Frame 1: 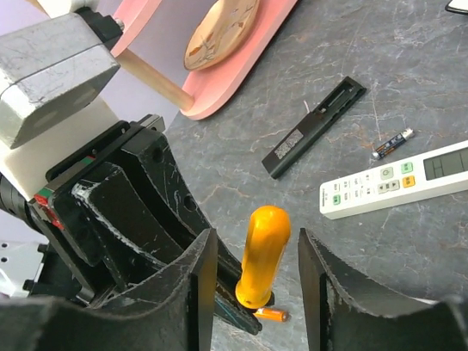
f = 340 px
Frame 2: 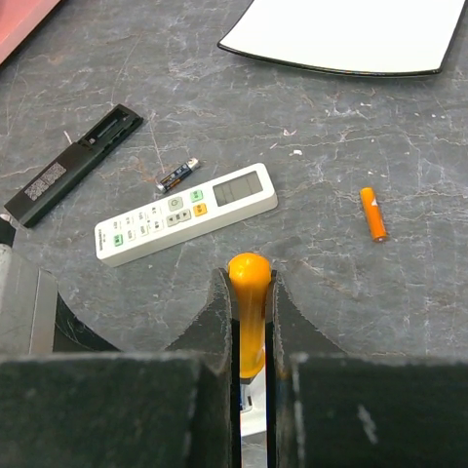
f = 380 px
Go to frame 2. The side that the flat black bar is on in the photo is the left.
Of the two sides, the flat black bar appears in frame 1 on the right.
